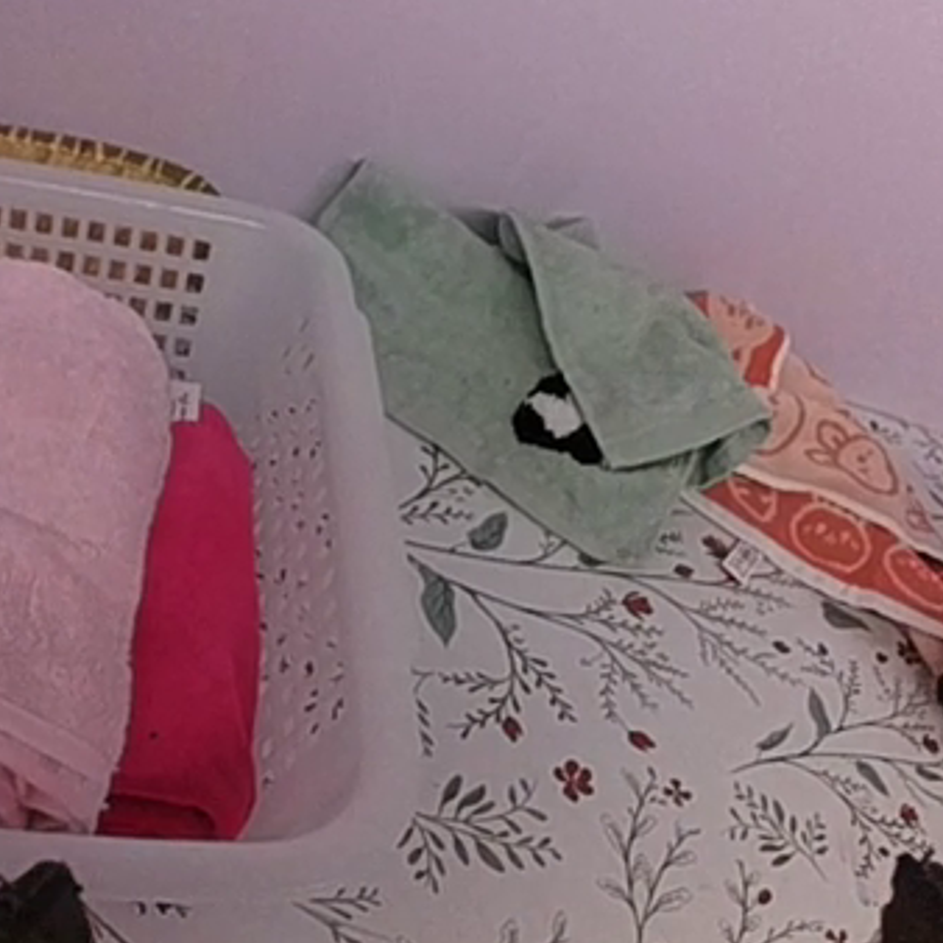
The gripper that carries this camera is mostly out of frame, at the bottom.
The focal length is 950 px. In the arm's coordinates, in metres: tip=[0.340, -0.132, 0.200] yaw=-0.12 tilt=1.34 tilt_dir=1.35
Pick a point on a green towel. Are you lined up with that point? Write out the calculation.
Green towel: pixel (472, 327)
Going straight down, the gripper lands: below the image
Offset right in the image ~ 0.059 m
Offset up in the image ~ 0.390 m
Image right, in the arm's axes = (cos(yaw), sin(yaw)) = (cos(-0.12), sin(-0.12)) = (0.993, -0.120)
Image up, in the arm's axes = (-sin(yaw), cos(yaw)) = (0.120, 0.993)
Move = offset right * image right + offset up * image up = 0.059 * (0.993, -0.120) + 0.390 * (0.120, 0.993) = (0.105, 0.380) m
New position = tip + move = (0.340, -0.132) + (0.105, 0.380) = (0.445, 0.248) m
Length of the move = sqrt(0.105**2 + 0.380**2) = 0.394 m
Lined up (within 0.02 m)? 0.394 >= 0.02, so no
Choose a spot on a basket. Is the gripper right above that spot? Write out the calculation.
Basket: pixel (235, 285)
Going straight down, the gripper lands: below the image
Offset right in the image ~ -0.060 m
Offset up in the image ~ 0.276 m
Image right, in the arm's axes = (cos(yaw), sin(yaw)) = (cos(-0.12), sin(-0.12)) = (0.993, -0.120)
Image up, in the arm's axes = (-sin(yaw), cos(yaw)) = (0.120, 0.993)
Move = offset right * image right + offset up * image up = -0.060 * (0.993, -0.120) + 0.276 * (0.120, 0.993) = (-0.026, 0.281) m
New position = tip + move = (0.340, -0.132) + (-0.026, 0.281) = (0.314, 0.149) m
Length of the move = sqrt((-0.026)**2 + 0.281**2) = 0.282 m
Lined up (within 0.02 m)? 0.282 >= 0.02, so no
